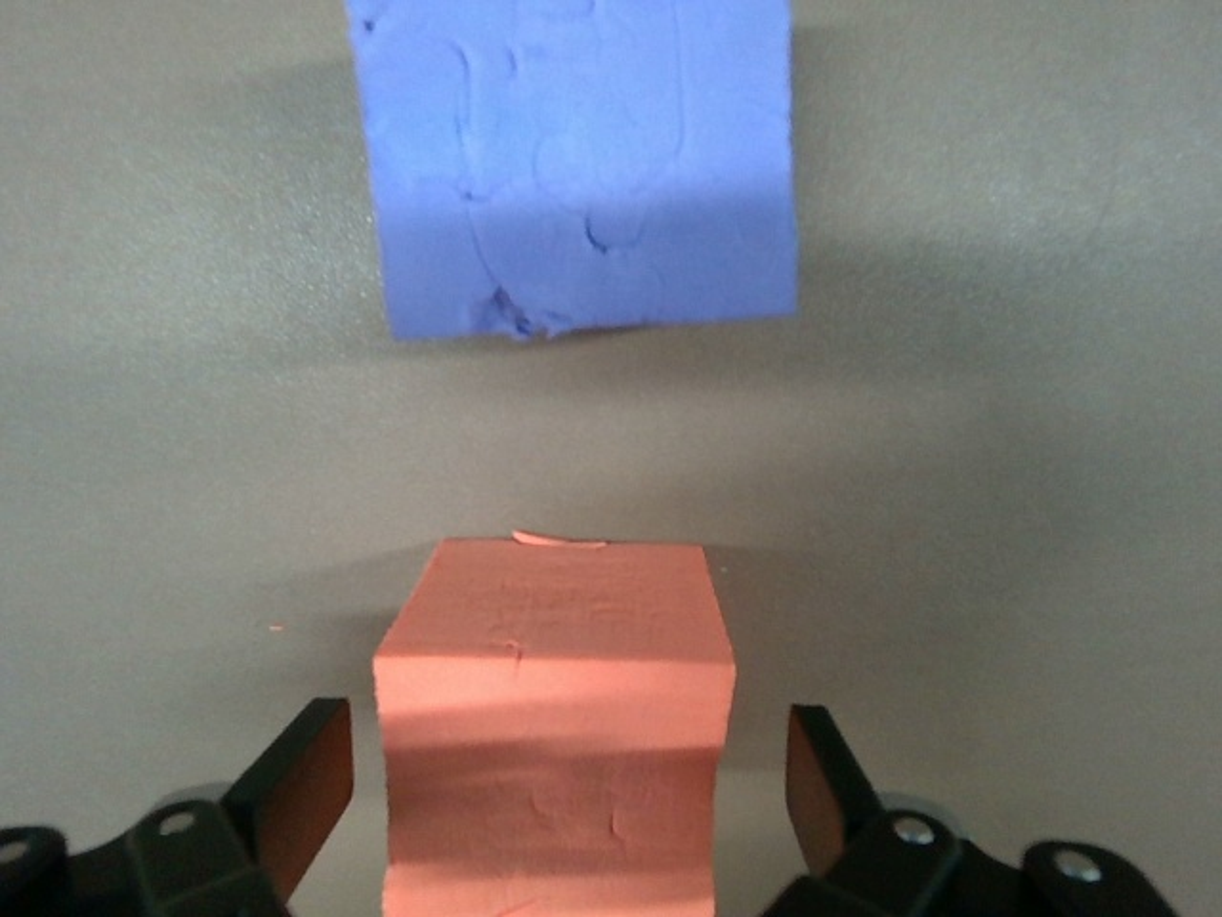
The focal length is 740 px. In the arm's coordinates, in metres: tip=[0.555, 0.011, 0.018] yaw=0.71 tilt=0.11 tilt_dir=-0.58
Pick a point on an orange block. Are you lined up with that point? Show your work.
Orange block: at (554, 726)
Going straight down, the gripper lands at: (570, 746)
Offset right in the image ≈ -0.001 m
Offset up in the image ≈ 0.027 m
Image right, in the arm's axes = (cos(yaw), sin(yaw)) = (cos(0.71), sin(0.71)) = (0.758, 0.652)
Image up, in the arm's axes = (-sin(yaw), cos(yaw)) = (-0.652, 0.758)
Move = offset right × image right + offset up × image up = -0.001 × (0.758, 0.652) + 0.027 × (-0.652, 0.758) = (-0.018, 0.020) m
Target = tip + move = (0.555, 0.011) + (-0.018, 0.020) = (0.537, 0.031) m
Distance to move = √((-0.018)² + 0.020²) = 0.027 m
Lined up (within 0.02 m)? 0.027 ≥ 0.02, so no
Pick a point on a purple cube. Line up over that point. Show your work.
Purple cube: at (573, 163)
Going straight down, the gripper lands at: (570, 746)
Offset right in the image ≈ 0.005 m
Offset up in the image ≈ 0.115 m
Image right, in the arm's axes = (cos(yaw), sin(yaw)) = (cos(0.71), sin(0.71)) = (0.758, 0.652)
Image up, in the arm's axes = (-sin(yaw), cos(yaw)) = (-0.652, 0.758)
Move = offset right × image right + offset up × image up = 0.005 × (0.758, 0.652) + 0.115 × (-0.652, 0.758) = (-0.071, 0.090) m
Target = tip + move = (0.555, 0.011) + (-0.071, 0.090) = (0.484, 0.101) m
Distance to move = √((-0.071)² + 0.090²) = 0.115 m
Lined up before moving (within 0.02 m)? 0.115 ≥ 0.02, so no
